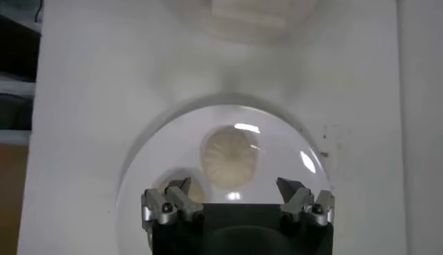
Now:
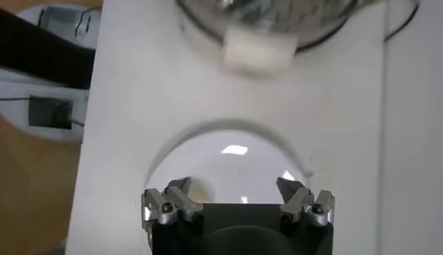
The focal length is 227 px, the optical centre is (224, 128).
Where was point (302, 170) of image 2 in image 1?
[317, 150]
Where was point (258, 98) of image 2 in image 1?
[258, 65]
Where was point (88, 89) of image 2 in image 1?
hidden
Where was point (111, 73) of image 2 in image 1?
[65, 42]
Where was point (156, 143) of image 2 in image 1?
[131, 129]
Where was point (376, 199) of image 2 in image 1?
[406, 180]
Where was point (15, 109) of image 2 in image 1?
out of view
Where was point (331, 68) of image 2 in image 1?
[343, 25]
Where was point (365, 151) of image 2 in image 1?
[389, 123]
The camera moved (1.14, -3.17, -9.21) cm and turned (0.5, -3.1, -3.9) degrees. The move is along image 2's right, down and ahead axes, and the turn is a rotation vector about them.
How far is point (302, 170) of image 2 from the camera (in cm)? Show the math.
In image 1: (317, 150)
Lens distortion: small
With the camera's turn undone = (317, 150) rotated by (-0.5, 3.1, 3.9) degrees = (330, 159)
Parallax in x = 330 − 302 = 28 px
Pixels from centre = 330 − 224 = 106 px
Depth = (focal length × move right − pixels from centre × move ahead) ÷ parallax = (227 × 1.14 − 106 × (-9.21)) ÷ 28 = (258.78 − (-976.26)) ÷ 28 = 1235.04 ÷ 28 = 44.1 cm
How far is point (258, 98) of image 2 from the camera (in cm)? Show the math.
In image 1: (258, 65)
Lens distortion: small
With the camera's turn undone = (258, 65) rotated by (-0.5, 3.1, 3.9) degrees = (275, 69)
Parallax in y = 69 − 98 = -29 px
Pixels from centre = 69 − 128 = -59 px
Depth = (focal length × move down − pixels from centre × move ahead) ÷ parallax = (227 × (-3.17) − (-59) × (-9.21)) ÷ (-29) = (-719.59 − 543.39) ÷ (-29) = -1262.98 ÷ (-29) = 43.6 cm
